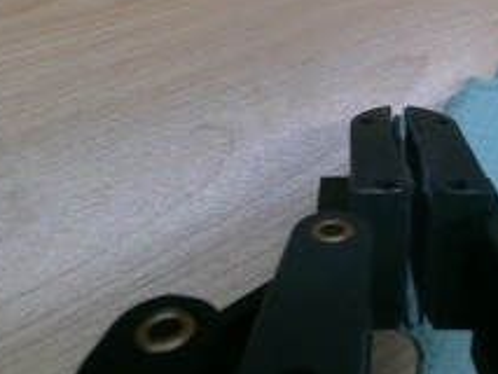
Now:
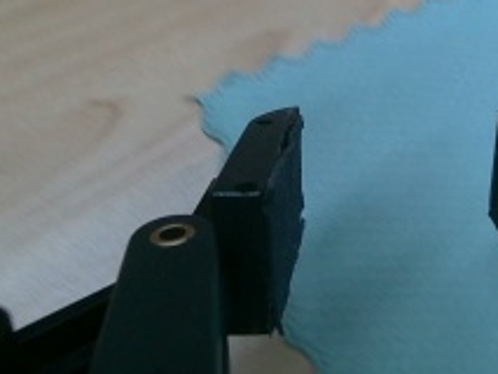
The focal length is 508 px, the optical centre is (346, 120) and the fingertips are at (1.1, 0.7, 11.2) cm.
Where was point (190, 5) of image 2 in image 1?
[316, 14]
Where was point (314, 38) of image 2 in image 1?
[459, 70]
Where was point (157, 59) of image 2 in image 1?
[281, 78]
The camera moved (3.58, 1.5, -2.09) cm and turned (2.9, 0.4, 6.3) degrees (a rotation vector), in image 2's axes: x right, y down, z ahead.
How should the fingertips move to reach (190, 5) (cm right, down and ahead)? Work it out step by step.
In image 1: (316, 14)
Lens distortion: small
With the camera's turn undone = (316, 14) rotated by (-2.9, -0.4, -6.3) degrees = (303, 45)
Shift in x = 303 − 190 = 113 px
Pixels from centre = 303 − 346 = -43 px
Depth = (focal length × move right − pixels from centre × move ahead) ÷ shift = (508 × 3.58 − (-43) × (-2.09)) ÷ 113 = (1818.64 − 89.87) ÷ 113 = 1728.77 ÷ 113 = 15.3 cm
Right of the camera = (x − centre x) × depth ÷ focal length = (190 − 346) × 15.3 ÷ 508 = -4.7 cm
Down from the camera = (y − centre y) × depth ÷ focal length = (5 − 120) × 15.3 ÷ 508 = -3.5 cm
Offset = (right, down, depth) − fingertips = (-4.7, -3.5, 15.3) − (1.1, 0.7, 11.2) = (-5.8, -4.2, 4.1) cm
Between the fingers? no
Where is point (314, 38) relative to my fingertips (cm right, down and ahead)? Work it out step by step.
In image 1: (459, 70)
Lens distortion: small
With the camera's turn undone = (459, 70) rotated by (-2.9, -0.4, -6.3) degrees = (450, 84)
Shift in x = 450 − 314 = 136 px
Pixels from centre = 450 − 346 = 104 px
Depth = (focal length × move right − pixels from centre × move ahead) ÷ shift = (508 × 3.58 − 104 × (-2.09)) ÷ 136 = (1818.64 − (-217.36)) ÷ 136 = 2036 ÷ 136 = 15.0 cm
Right of the camera = (x − centre x) × depth ÷ focal length = (314 − 346) × 15.0 ÷ 508 = -0.9 cm
Down from the camera = (y − centre y) × depth ÷ focal length = (38 − 120) × 15.0 ÷ 508 = -2.4 cm
Offset = (right, down, depth) − fingertips = (-0.9, -2.4, 15.0) − (1.1, 0.7, 11.2) = (-2.0, -3.1, 3.8) cm
Between the fingers? no
